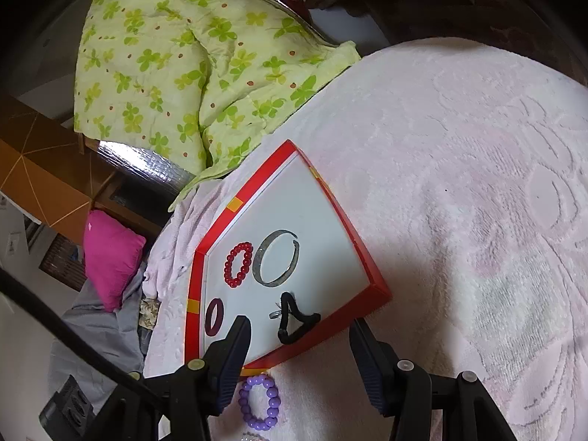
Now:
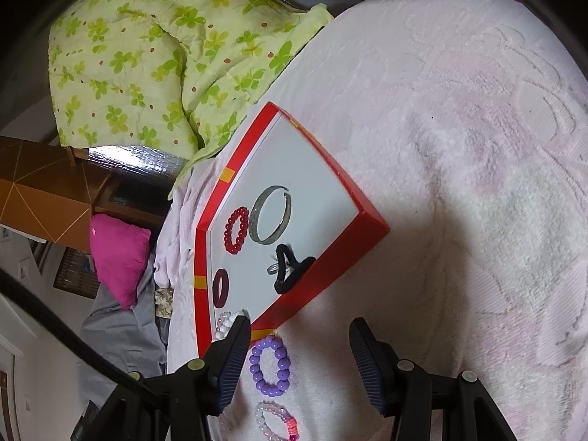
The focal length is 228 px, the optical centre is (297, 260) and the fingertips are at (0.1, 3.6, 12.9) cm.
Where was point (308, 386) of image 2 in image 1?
[296, 426]
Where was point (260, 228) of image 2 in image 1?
[264, 269]
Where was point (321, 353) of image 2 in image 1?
[313, 398]
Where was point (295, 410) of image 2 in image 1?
out of view
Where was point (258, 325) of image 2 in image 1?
[253, 365]
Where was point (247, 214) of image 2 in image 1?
[251, 250]
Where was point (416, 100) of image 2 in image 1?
[433, 169]
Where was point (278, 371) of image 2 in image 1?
[267, 408]
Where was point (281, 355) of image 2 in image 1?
[272, 394]
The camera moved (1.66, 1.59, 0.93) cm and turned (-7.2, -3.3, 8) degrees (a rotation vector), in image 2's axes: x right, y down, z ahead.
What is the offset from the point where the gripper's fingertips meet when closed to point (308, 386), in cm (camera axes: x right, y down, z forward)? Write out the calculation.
Same point in image 1: (296, 426)
Lens distortion: too large to triangulate
Depth by eye: about 14.9 cm
Right of the camera: about 0.8 cm
Down from the camera: about 9.2 cm
From the fingertips = (right, down, depth) - fingertips = (0.8, 9.2, 14.9) - (0.1, 3.6, 12.9) = (0.7, 5.6, 2.0) cm
Between the fingers? no
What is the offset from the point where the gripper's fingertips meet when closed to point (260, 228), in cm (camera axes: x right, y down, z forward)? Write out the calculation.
Same point in image 1: (264, 269)
Lens distortion: small
Corrected for the turn = (264, 269) rotated by (7.2, 3.3, -8) degrees = (277, 244)
Shift in x = 277 - 260 = 17 px
Pixels from centre = 277 - 297 = -20 px
Depth = (focal length * move right - pixels from centre * move ahead) / shift = (228 * 1.66 - (-20) * 0.93) / 17 = (378.48 - (-18.6)) / 17 = 397.08 / 17 = 23.4 cm
Right of the camera = (x - centre x) * depth / focal length = (260 - 297) * 23.4 / 228 = -3.8 cm
Down from the camera = (y - centre y) * depth / focal length = (228 - 260) * 23.4 / 228 = -3.3 cm
From the fingertips = (right, down, depth) - fingertips = (-3.8, -3.3, 23.4) - (0.1, 3.6, 12.9) = (-3.9, -6.9, 10.5) cm
Between the fingers? no
